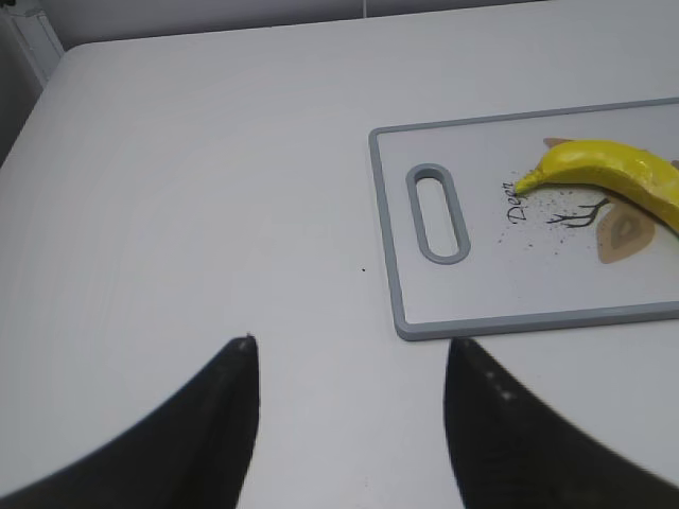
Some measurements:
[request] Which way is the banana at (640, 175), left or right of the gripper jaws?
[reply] right
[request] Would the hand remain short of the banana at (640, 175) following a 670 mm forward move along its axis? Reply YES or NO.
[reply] NO
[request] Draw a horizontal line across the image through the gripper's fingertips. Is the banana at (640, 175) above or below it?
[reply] above
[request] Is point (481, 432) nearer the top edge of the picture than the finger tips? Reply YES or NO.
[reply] NO
